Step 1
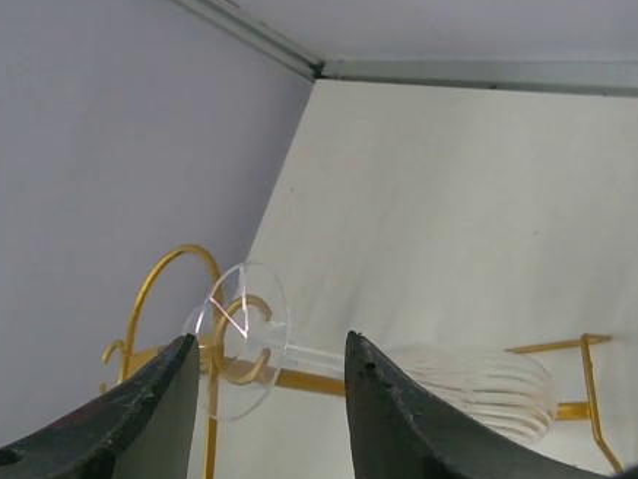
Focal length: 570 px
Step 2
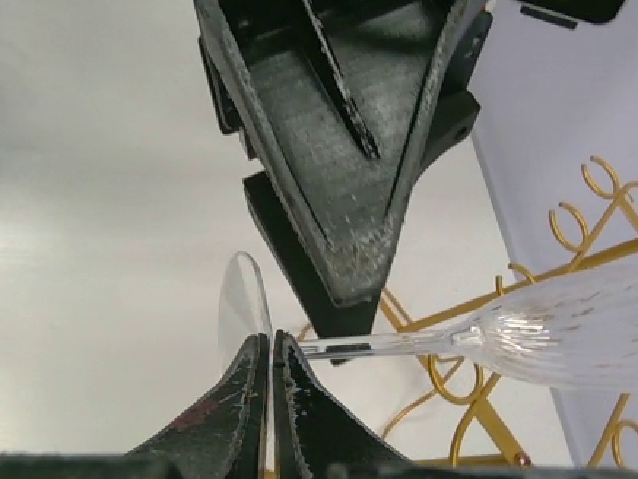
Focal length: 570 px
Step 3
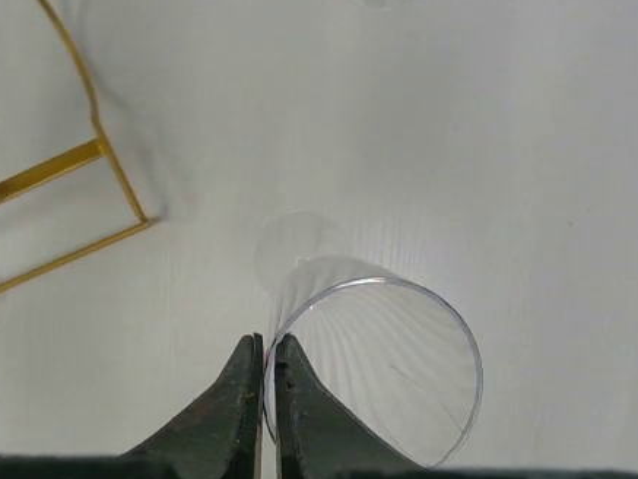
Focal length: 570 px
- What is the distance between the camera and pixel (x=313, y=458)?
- approximately 7.2 cm
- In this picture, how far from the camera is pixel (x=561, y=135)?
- approximately 41.3 cm
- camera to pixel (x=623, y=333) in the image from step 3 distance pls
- approximately 42.5 cm
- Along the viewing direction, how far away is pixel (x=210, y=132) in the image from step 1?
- approximately 81.5 cm
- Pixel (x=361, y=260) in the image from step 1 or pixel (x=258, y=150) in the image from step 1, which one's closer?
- pixel (x=361, y=260) in the image from step 1
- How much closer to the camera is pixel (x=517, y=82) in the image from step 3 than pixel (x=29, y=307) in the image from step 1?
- 32.1 cm
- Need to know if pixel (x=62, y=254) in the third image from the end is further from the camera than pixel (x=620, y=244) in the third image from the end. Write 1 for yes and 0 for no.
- 1
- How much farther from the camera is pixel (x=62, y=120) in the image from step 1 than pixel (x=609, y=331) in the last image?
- 27.4 cm
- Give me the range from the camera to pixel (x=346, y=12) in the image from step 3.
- approximately 39.8 cm
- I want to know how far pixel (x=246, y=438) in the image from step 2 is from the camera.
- approximately 8.2 cm
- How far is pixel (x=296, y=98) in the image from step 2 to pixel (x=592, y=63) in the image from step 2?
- approximately 78.4 cm
